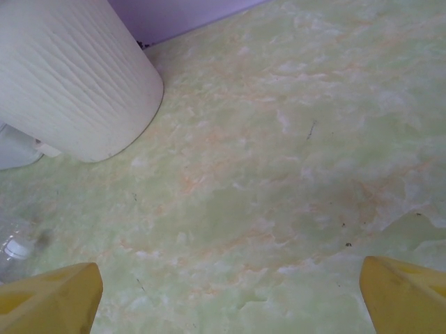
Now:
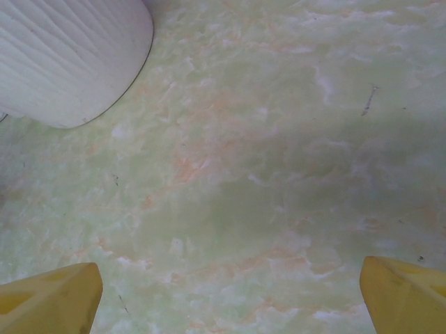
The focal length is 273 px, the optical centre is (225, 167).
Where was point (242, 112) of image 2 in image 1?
[228, 142]
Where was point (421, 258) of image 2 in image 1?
[343, 224]
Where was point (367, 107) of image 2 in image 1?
[310, 134]
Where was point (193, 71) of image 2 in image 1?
[193, 116]
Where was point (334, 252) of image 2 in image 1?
[290, 227]
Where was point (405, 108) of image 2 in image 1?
[333, 133]
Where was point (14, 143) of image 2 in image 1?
[49, 177]
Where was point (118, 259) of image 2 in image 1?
[137, 253]
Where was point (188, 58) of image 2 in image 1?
[189, 108]
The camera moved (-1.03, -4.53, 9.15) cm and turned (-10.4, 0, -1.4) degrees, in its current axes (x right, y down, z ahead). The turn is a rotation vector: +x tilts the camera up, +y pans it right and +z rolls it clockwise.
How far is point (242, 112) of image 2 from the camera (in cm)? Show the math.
Match in image 1: (228, 142)
Lens distortion: small
With the camera's turn undone = (228, 142) rotated by (10.4, 0, 1.4) degrees = (229, 91)
Shift in y = 91 - 112 = -21 px
Pixels from centre = 91 - 167 = -76 px
Depth = (focal length * move down - pixels from centre * move ahead) / shift = (273 * (-4.53) - (-76) * 9.15) / (-21) = (-1236.69 - (-695.4)) / (-21) = -541.29 / (-21) = 25.8 cm
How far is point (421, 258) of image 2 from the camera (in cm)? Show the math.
Match in image 1: (343, 224)
Lens distortion: small
With the camera's turn undone = (343, 224) rotated by (10.4, 0, 1.4) degrees = (340, 176)
Shift in y = 176 - 258 = -82 px
Pixels from centre = 176 - 167 = 9 px
Depth = (focal length * move down - pixels from centre * move ahead) / shift = (273 * (-4.53) - 9 * 9.15) / (-82) = (-1236.69 - 82.35) / (-82) = -1319.04 / (-82) = 16.1 cm
